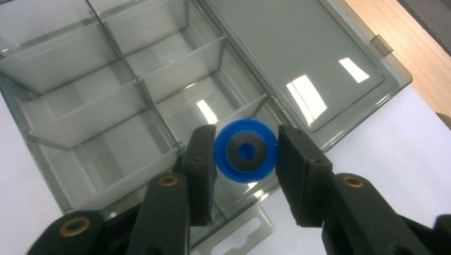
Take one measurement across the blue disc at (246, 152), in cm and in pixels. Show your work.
True size ≈ 2.4 cm
Edge pixels: (246, 119), (246, 182)
Size in pixels = 182 − 119 = 63 px
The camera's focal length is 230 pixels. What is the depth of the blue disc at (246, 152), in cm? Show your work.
Distance = focal length × true size / size in pixels = 230 × 2.4 / 63 = 8.8 cm
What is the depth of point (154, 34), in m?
0.18
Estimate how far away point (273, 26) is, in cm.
20.9
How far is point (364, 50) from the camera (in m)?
0.21
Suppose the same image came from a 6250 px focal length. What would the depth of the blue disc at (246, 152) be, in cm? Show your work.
Distance = focal length × true size / size in pixels = 6250 × 2.4 / 63 = 238.1 cm
